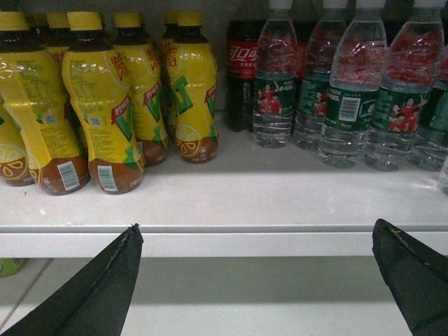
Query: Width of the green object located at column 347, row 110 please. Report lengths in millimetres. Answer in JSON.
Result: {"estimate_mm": 59}
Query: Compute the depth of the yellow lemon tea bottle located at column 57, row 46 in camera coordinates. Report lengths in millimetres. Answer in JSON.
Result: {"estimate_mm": 325}
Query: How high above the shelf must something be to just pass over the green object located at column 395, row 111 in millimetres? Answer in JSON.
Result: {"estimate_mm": 112}
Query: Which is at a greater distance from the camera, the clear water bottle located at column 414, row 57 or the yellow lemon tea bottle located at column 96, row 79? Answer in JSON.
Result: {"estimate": "clear water bottle"}
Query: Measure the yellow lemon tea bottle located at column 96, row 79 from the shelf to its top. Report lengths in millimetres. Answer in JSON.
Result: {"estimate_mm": 197}
